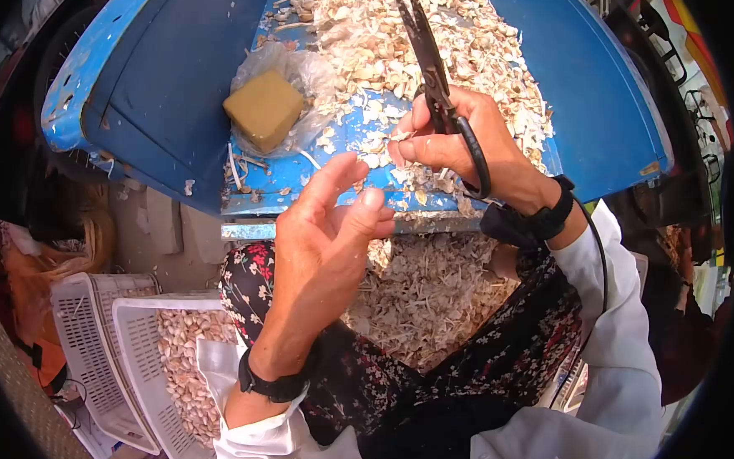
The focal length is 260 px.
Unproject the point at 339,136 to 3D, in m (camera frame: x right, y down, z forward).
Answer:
(-0.037, -0.128, 0.335)

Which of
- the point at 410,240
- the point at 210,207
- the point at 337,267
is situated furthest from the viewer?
the point at 410,240

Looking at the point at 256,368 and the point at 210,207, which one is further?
the point at 210,207

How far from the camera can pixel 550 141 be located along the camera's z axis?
15.70 inches

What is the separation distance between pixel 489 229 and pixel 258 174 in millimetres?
287

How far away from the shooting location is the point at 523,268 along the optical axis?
18.41 inches

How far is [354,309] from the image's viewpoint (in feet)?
1.953

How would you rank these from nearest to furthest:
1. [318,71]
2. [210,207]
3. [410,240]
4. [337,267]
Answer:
[337,267]
[210,207]
[318,71]
[410,240]

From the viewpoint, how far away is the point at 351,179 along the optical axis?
216 millimetres

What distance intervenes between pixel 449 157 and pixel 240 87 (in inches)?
11.67

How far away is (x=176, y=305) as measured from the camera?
1.189 ft

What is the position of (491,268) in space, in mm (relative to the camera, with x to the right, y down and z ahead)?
(344, 112, 648)

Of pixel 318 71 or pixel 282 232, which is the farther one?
pixel 318 71

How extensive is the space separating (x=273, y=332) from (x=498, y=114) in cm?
23.6

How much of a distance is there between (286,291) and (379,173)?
0.717 feet

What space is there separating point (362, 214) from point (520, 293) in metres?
0.361

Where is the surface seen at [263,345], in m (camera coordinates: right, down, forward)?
(-0.072, 0.085, 0.161)

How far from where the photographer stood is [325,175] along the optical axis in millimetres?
181

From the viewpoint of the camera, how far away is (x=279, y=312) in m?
0.164

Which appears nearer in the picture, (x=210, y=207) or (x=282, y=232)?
(x=282, y=232)

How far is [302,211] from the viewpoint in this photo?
165 millimetres

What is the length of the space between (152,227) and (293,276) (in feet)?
2.367

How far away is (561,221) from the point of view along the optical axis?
7.31 inches
